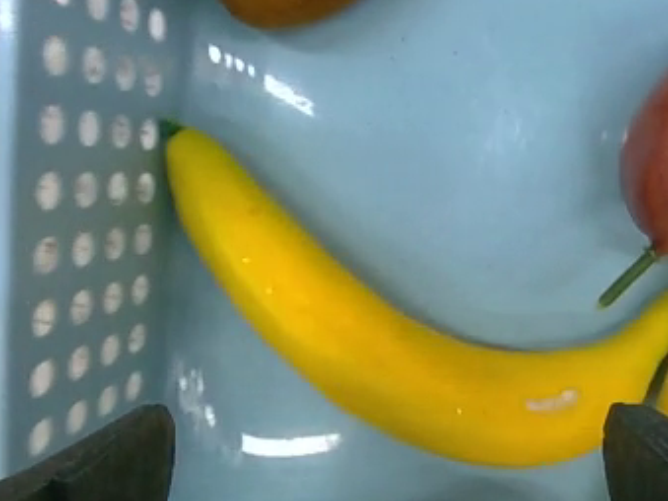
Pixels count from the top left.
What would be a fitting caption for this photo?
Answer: A yellow banana lies in a pale blue basket, with other fruit at the edges.
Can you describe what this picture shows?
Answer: A gripper's dark fingertips poke in at the bottom corners of a close view of a light blue container holding a curved yellow banana, with a reddish fruit with a green stem on the right and a brownish-orange object at the top.
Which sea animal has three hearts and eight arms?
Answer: The octopus has three hearts and eight arms.
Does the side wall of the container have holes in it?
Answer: Yes, the side wall on the left has rows of small holes.
How much distance separates the camera from the point at (400, 359) (cm)?
Answer: 20.9
